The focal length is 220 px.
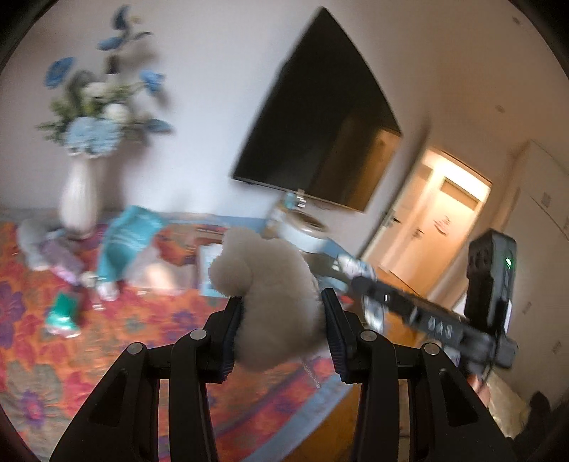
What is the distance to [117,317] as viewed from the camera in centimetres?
22.7

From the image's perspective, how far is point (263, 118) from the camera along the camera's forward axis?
45.6 cm

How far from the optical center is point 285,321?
9.8 centimetres

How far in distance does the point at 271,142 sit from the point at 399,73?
3.005 ft

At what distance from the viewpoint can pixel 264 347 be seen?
87 millimetres

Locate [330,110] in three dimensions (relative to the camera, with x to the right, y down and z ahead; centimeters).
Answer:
(14.5, -38.5, 57.3)

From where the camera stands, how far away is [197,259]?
41.7 centimetres

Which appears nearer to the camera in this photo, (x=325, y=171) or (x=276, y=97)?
(x=276, y=97)

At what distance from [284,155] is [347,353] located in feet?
1.869

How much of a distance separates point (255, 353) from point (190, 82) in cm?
52.5

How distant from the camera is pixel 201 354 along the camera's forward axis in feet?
0.230

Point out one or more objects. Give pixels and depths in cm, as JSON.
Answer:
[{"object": "wall-mounted TV", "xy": [320, 117], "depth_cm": 56.7}, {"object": "fluffy beige pom-pom", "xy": [263, 281], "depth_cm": 11.4}, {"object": "doorway", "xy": [437, 227], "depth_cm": 284.4}, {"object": "flowered cloth", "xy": [142, 320], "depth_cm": 25.1}, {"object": "teal packet", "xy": [128, 235], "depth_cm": 24.4}]

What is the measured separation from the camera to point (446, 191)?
2.679 meters

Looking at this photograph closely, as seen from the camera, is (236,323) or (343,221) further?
(343,221)

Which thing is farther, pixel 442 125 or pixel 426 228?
pixel 426 228

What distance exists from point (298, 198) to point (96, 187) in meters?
0.573

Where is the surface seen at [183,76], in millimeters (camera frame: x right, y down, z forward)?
(-217, -353, 348)

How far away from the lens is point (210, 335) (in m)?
0.077
